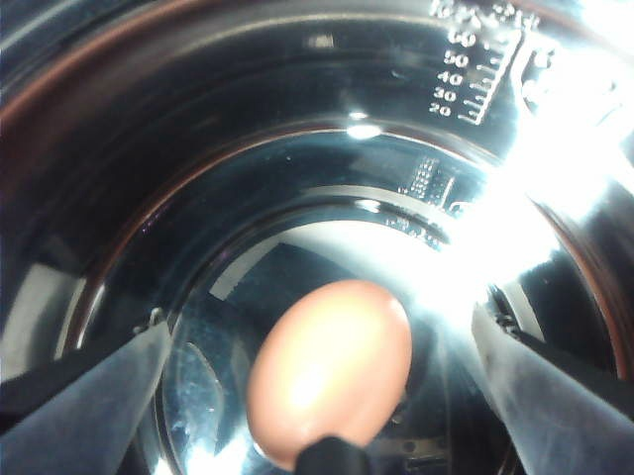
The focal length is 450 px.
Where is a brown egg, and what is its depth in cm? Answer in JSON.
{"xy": [332, 371], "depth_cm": 11.2}
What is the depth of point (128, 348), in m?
0.10
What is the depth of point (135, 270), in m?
0.16
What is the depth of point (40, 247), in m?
0.12
